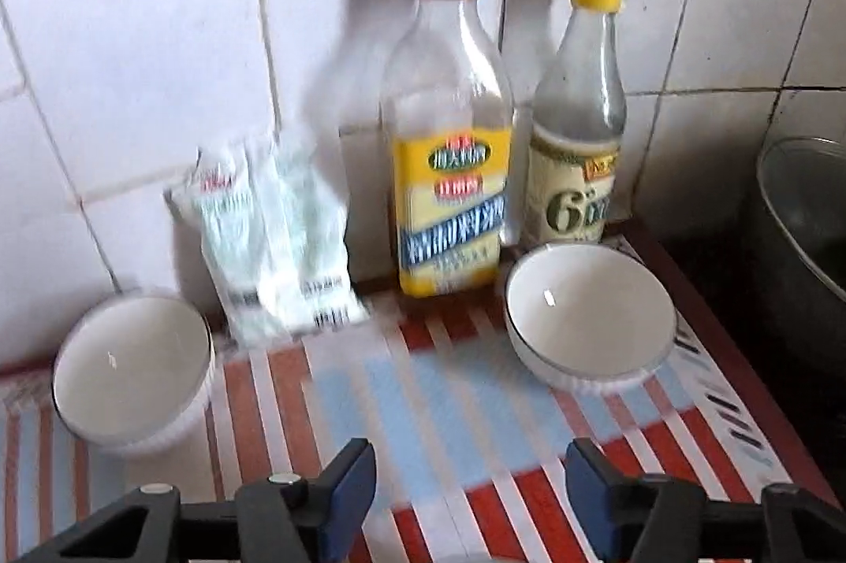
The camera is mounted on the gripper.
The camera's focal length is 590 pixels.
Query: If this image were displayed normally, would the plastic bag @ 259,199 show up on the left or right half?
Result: left
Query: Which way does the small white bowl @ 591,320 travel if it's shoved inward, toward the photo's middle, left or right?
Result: left
